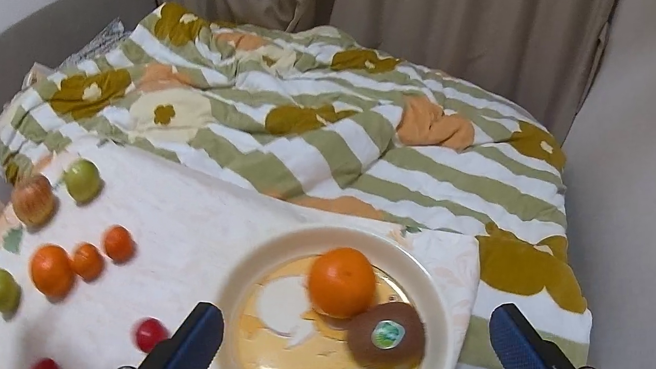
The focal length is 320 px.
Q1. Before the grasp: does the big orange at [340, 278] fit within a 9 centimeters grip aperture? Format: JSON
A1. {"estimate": true}

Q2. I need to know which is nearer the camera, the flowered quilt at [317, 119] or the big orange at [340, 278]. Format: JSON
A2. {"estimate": "big orange"}

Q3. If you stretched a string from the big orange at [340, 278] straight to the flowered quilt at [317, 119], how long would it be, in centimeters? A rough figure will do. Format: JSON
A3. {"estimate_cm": 56}

